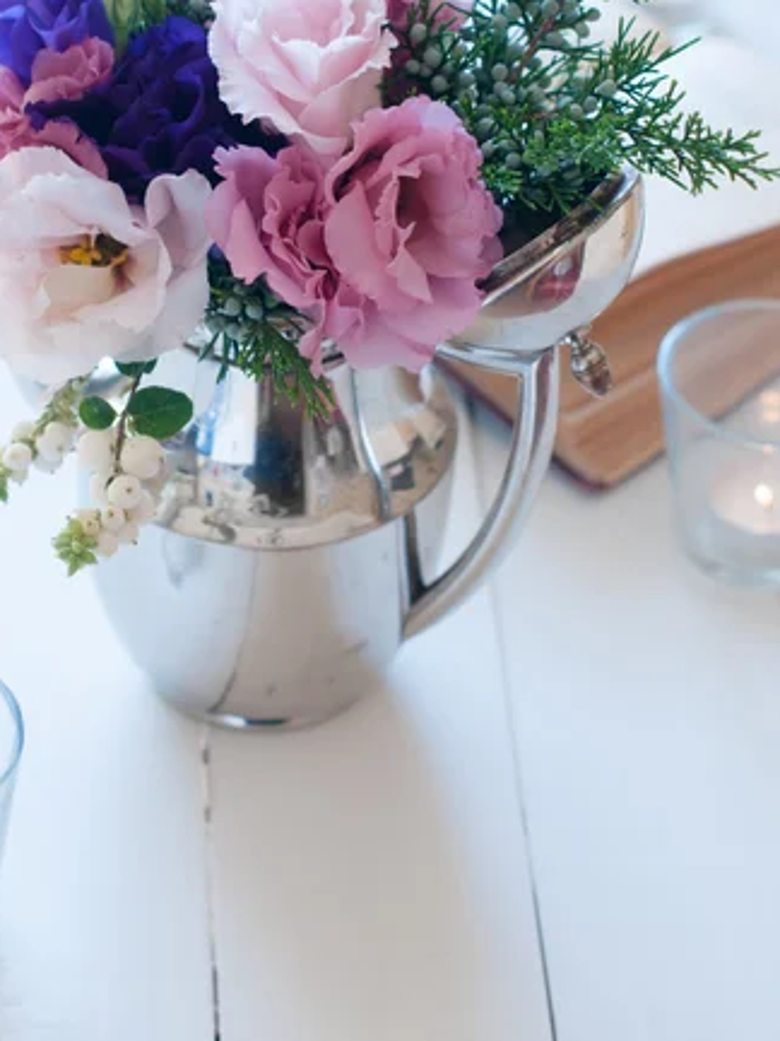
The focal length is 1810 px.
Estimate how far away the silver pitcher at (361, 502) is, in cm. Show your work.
Opposite edges: (639, 179), (166, 700)
Physical size ≈ 27.8 cm
Size in the image = √((639 - 166)² + (700 - 179)²) = 704 px
Depth = focal length × physical size / size in the image = 1810 × 27.8 / 704 = 71.5 cm
